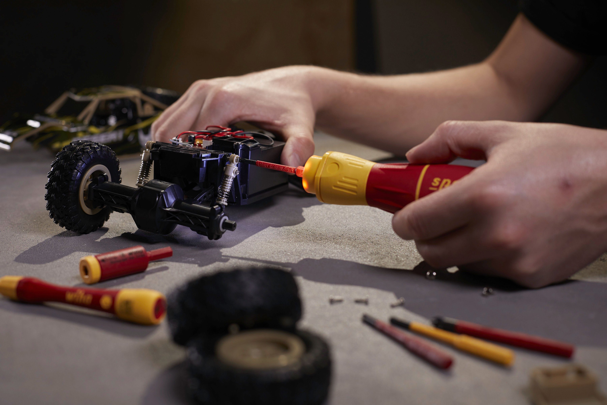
Work out which of the rc car chassis and the beige plastic part at column 260, row 349 is closer to the camera.
A) the beige plastic part
B) the rc car chassis
=> A) the beige plastic part
Sanity check: how long is the beige plastic part at column 260, row 349 really?
A) 2 cm
B) 4 cm
C) 8 cm
D) 1 cm
=> B) 4 cm
Before I go further, how long is the red screwdriver shaft at column 275, row 166 (centimetres)? Round it.
=> 4 cm
Tell me the distance between the camera and the red screwdriver shaft at column 275, row 166.
A) 20 cm
B) 45 cm
=> B) 45 cm
